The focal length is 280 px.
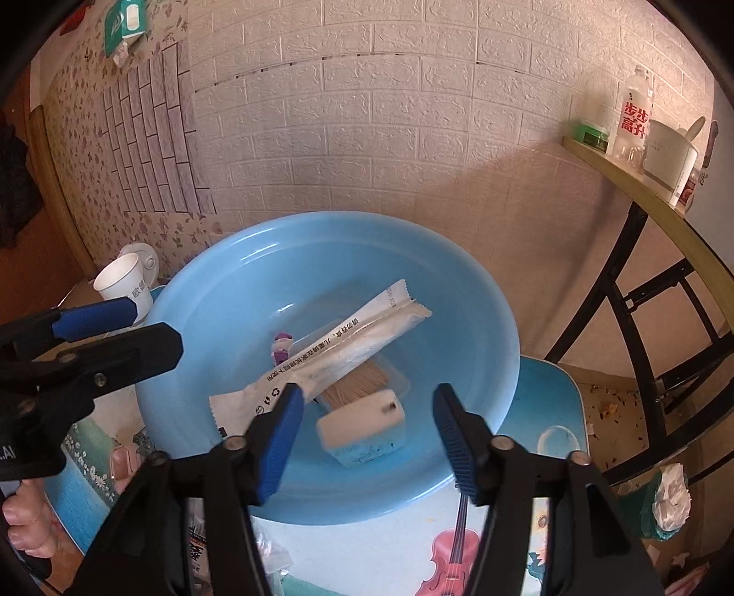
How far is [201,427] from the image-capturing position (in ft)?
0.455

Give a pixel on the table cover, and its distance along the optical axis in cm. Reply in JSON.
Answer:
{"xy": [545, 412], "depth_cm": 21.3}

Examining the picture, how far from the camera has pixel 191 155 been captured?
60.8cm

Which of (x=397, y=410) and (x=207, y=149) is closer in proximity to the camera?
(x=397, y=410)

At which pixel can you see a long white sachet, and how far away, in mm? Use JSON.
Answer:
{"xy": [330, 353], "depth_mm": 194}

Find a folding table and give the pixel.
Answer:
(642,196)

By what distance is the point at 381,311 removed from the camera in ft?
0.730

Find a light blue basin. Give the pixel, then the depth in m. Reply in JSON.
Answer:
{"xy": [458, 293], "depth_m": 0.206}

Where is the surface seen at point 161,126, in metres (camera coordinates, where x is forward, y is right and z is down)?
(0.540, -0.638, -0.583)

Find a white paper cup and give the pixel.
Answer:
(123, 279)

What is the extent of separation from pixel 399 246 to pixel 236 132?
611mm

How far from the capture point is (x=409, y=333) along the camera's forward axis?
9.43 inches

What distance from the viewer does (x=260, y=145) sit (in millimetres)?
560

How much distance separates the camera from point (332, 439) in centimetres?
13.7

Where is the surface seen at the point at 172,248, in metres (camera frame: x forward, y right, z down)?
(0.931, -0.804, -0.276)

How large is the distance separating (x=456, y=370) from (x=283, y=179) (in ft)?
2.088

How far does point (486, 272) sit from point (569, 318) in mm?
671

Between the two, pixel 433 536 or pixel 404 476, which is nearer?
pixel 404 476

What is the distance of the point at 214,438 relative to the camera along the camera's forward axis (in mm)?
139

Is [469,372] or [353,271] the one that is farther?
[353,271]

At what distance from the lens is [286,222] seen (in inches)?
9.93

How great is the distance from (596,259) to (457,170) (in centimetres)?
40.9
